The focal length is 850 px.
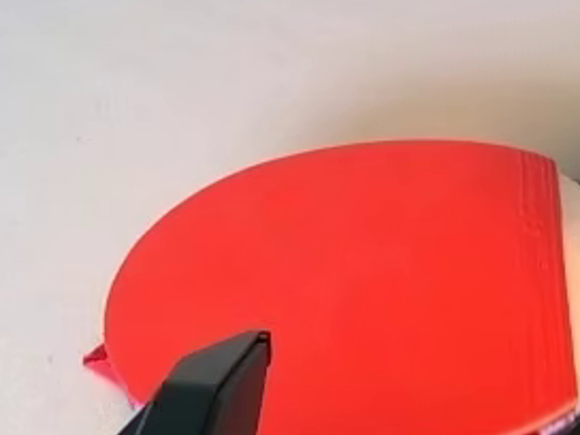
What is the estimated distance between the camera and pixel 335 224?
0.956ft

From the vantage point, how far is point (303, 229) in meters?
0.293

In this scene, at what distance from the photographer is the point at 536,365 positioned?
23.6 centimetres

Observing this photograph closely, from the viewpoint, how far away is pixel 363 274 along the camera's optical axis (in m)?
0.273

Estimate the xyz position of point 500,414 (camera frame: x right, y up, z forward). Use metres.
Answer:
(0.058, -0.055, 0.225)

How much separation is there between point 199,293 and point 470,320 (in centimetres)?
8.8

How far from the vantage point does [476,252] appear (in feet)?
0.894

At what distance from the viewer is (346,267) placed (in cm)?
27.7

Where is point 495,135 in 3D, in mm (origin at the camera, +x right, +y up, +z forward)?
(84, 34, 342)

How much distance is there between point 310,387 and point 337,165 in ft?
0.320

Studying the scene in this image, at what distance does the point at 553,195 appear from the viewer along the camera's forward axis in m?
0.286

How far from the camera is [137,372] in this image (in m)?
0.261

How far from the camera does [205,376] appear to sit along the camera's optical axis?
10.8 centimetres

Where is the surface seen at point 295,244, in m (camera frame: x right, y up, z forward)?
(0.002, -0.009, 0.288)
